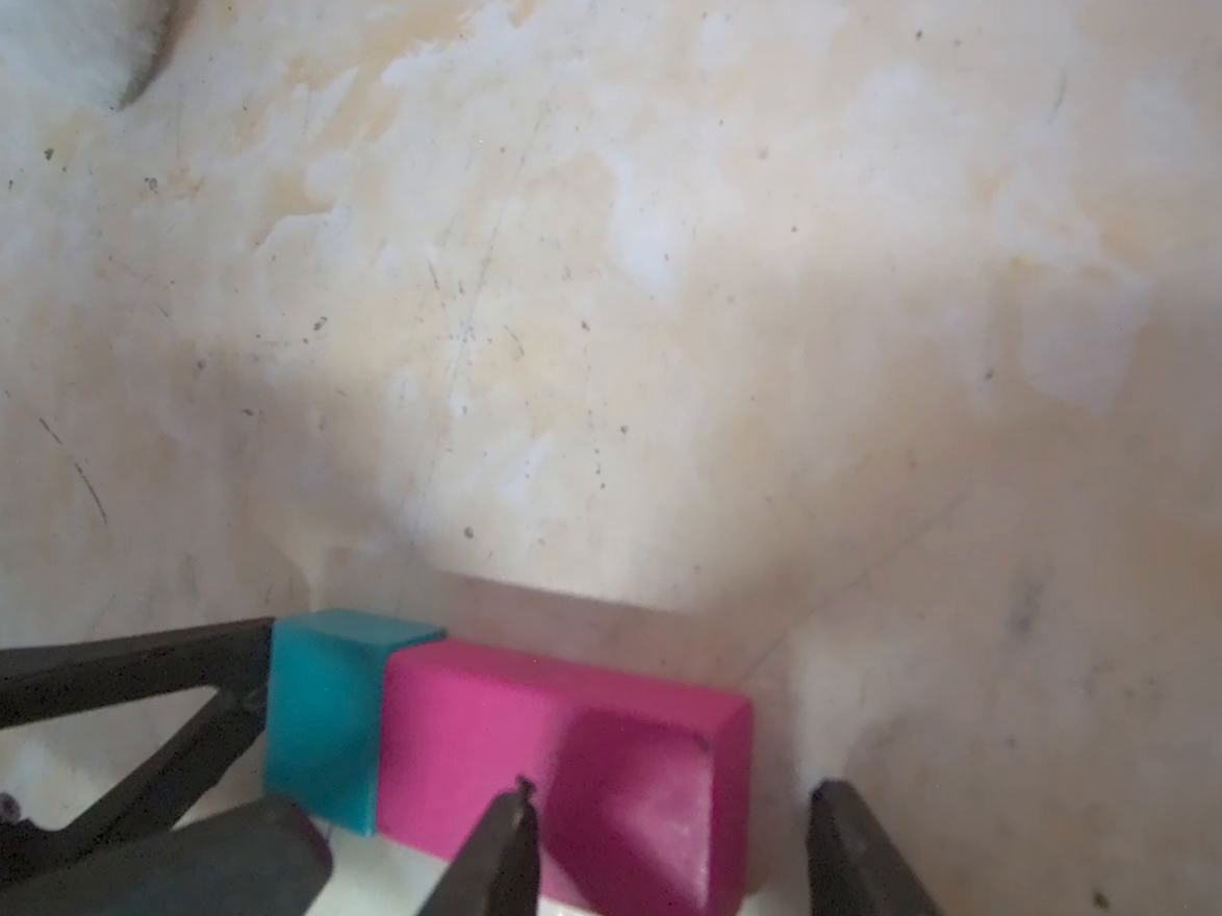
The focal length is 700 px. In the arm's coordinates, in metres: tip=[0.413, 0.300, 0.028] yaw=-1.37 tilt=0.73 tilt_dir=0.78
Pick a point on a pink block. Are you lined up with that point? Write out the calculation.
Pink block: at (627, 746)
Going straight down, the gripper lands at: (665, 850)
Error right in the image ≈ -0.005 m
Error up in the image ≈ 0.012 m
Image right, in the arm's axes = (cos(yaw), sin(yaw)) = (cos(-1.37), sin(-1.37)) = (0.199, -0.980)
Image up, in the arm's axes = (-sin(yaw), cos(yaw)) = (0.980, 0.199)
Move = error right × image right + error up × image up = -0.005 × (0.199, -0.980) + 0.012 × (0.980, 0.199) = (0.011, 0.007) m
Goal = tip + move = (0.413, 0.300) + (0.011, 0.007) = (0.424, 0.307) m
Distance to move = √(0.011² + 0.007²) = 0.013 m
Lined up (within 0.02 m)? 0.013 < 0.02, so yes
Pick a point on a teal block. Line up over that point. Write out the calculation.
Teal block: at (335, 646)
Going straight down, the gripper lands at: (665, 850)
Error right in the image ≈ -0.062 m
Error up in the image ≈ 0.022 m
Image right, in the arm's axes = (cos(yaw), sin(yaw)) = (cos(-1.37), sin(-1.37)) = (0.199, -0.980)
Image up, in the arm's axes = (-sin(yaw), cos(yaw)) = (0.980, 0.199)
Move = error right × image right + error up × image up = -0.062 × (0.199, -0.980) + 0.022 × (0.980, 0.199) = (0.009, 0.065) m
Goal = tip + move = (0.413, 0.300) + (0.009, 0.065) = (0.422, 0.365) m
Distance to move = √(0.009² + 0.065²) = 0.066 m
Already lined up (within 0.02 m)? 0.066 ≥ 0.02, so no
